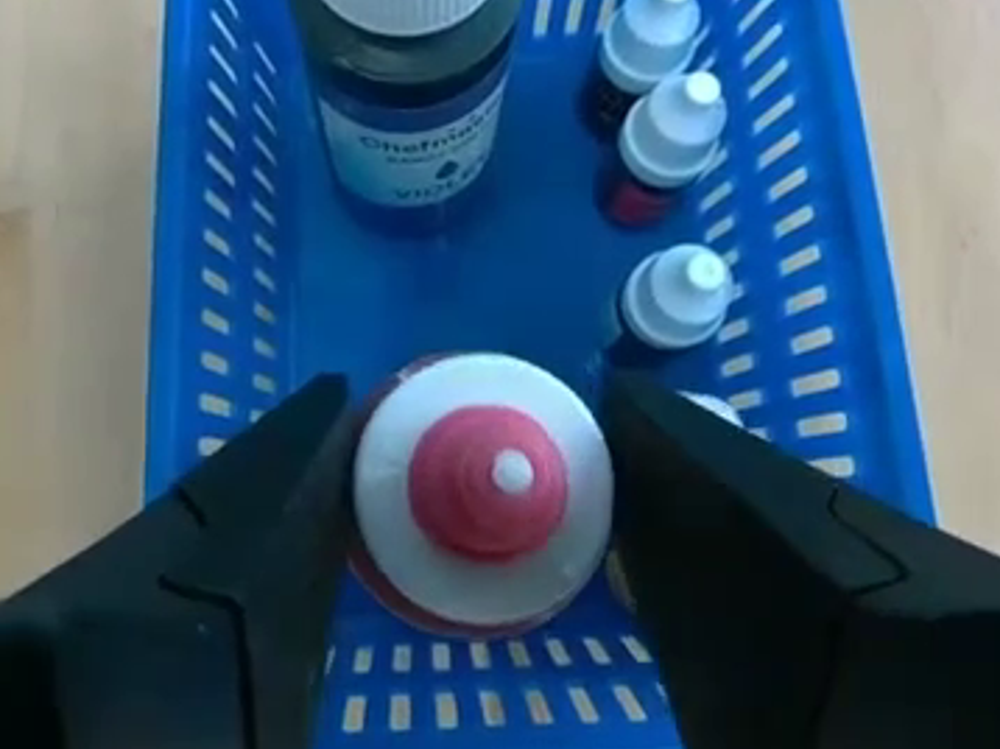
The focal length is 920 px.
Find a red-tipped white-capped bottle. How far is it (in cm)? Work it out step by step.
Location: (484, 465)
Edges: (481, 353), (481, 635)
Size in pixels = 635 - 353 = 282 px
Actual size ≈ 2.9 cm
Distance from the camera = focal length * actual size / size in pixels = 920 * 2.9 / 282 = 9.5 cm
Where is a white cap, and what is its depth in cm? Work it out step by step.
Location: (671, 129)
Edges: (628, 169), (721, 97)
Size in pixels = sqrt((721 - 628)^2 + (169 - 97)^2) = 118 px
Actual size ≈ 2.2 cm
Distance from the camera = focal length * actual size / size in pixels = 920 * 2.2 / 118 = 17.2 cm
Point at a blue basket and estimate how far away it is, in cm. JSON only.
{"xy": [297, 297], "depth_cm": 19.6}
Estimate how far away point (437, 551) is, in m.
0.092
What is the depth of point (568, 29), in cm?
20.2
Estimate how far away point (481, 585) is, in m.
0.092
